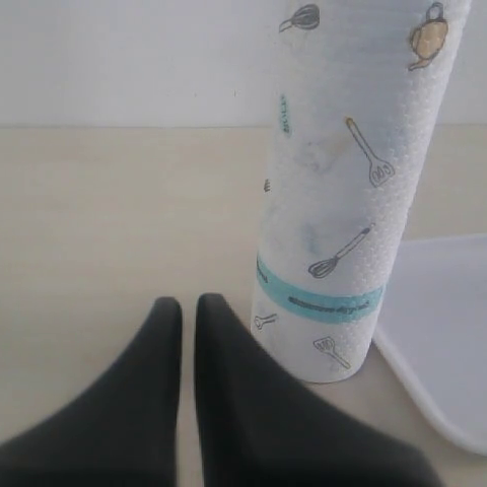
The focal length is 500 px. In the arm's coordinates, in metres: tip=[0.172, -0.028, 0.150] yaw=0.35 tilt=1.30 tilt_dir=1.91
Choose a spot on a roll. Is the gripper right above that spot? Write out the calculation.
Roll: pixel (353, 193)
Going straight down, the gripper lands: below the picture
Gap right in the picture ≈ 0.081 m
Gap up in the picture ≈ 0.130 m
Picture right, in the arm's axes = (cos(yaw), sin(yaw)) = (cos(0.35), sin(0.35)) = (0.939, 0.343)
Picture up, in the arm's axes = (-sin(yaw), cos(yaw)) = (-0.343, 0.939)
Move = gap right × picture right + gap up × picture up = 0.081 × (0.939, 0.343) + 0.130 × (-0.343, 0.939) = (0.031, 0.150) m
Goal = tip + move = (0.172, -0.028) + (0.031, 0.150) = (0.203, 0.122) m
Distance to move = √(0.031² + 0.150²) = 0.153 m
Lined up (within 0.02 m)? 0.153 ≥ 0.02, so no
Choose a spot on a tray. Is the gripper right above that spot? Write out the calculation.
Tray: pixel (465, 335)
Going straight down, the gripper lands: below the picture
Gap right in the picture ≈ 0.206 m
Gap up in the picture ≈ 0.167 m
Picture right, in the arm's axes = (cos(yaw), sin(yaw)) = (cos(0.35), sin(0.35)) = (0.939, 0.343)
Picture up, in the arm's axes = (-sin(yaw), cos(yaw)) = (-0.343, 0.939)
Move = gap right × picture right + gap up × picture up = 0.206 × (0.939, 0.343) + 0.167 × (-0.343, 0.939) = (0.136, 0.227) m
Goal = tip + move = (0.172, -0.028) + (0.136, 0.227) = (0.308, 0.199) m
Distance to move = √(0.136² + 0.227²) = 0.265 m
Lined up (within 0.02 m)? 0.265 ≥ 0.02, so no
